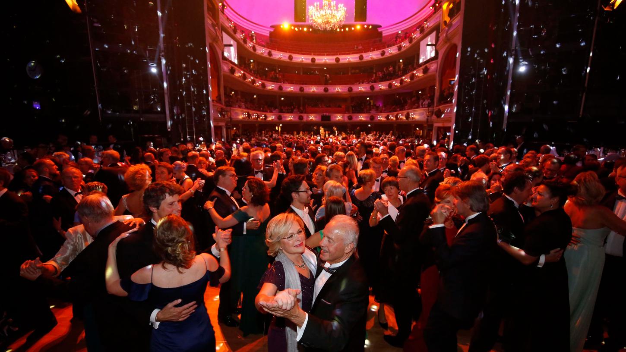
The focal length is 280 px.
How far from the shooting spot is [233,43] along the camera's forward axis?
70.1 feet

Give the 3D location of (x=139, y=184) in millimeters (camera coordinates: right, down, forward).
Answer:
(-1894, 97, 3057)

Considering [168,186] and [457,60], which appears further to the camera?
[457,60]

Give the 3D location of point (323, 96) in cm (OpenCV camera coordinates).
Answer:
(122, -918, 3225)

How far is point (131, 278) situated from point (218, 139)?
15.0m

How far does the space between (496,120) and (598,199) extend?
887 centimetres

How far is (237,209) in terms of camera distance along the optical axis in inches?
122

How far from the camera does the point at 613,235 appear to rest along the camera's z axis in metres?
2.97

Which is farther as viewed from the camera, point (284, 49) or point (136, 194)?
point (284, 49)

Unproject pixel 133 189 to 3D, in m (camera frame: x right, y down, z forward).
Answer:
(-2.02, 0.15, 3.14)

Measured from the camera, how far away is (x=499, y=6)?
389 inches

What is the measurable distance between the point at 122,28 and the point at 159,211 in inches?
388

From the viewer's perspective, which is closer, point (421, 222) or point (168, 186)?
point (168, 186)

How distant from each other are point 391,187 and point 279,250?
1.71 meters

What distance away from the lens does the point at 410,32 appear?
85.1 feet

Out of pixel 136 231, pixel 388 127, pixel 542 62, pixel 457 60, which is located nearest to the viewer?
pixel 136 231

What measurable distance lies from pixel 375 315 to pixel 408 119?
20.3m

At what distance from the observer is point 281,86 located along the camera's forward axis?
27.8m

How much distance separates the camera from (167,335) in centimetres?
185

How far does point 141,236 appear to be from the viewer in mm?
2080

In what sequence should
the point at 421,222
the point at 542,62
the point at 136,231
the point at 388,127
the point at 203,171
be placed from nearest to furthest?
the point at 136,231
the point at 421,222
the point at 203,171
the point at 542,62
the point at 388,127

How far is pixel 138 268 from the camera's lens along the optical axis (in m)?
2.04

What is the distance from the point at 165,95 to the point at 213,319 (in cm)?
924
